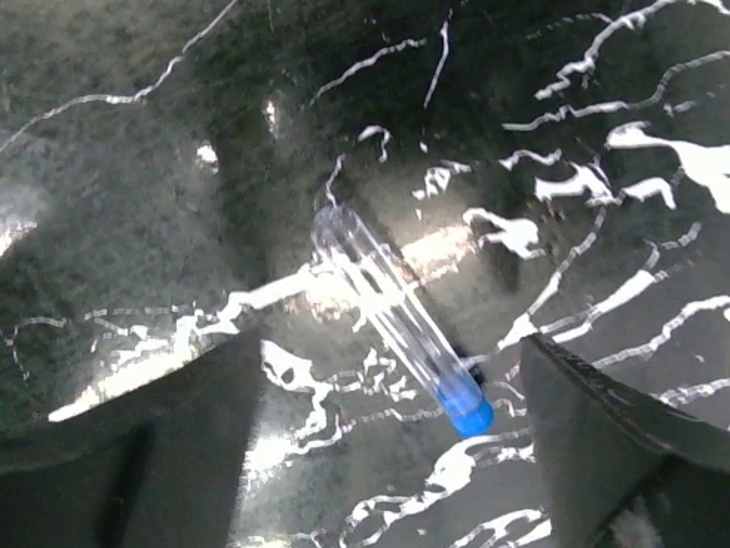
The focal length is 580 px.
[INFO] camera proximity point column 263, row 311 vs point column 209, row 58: point column 209, row 58
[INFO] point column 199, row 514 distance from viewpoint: 10 cm
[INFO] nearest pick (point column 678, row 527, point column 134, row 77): point column 678, row 527
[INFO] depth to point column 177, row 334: 16 cm
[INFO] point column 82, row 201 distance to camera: 14 cm
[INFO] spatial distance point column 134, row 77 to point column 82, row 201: 3 cm
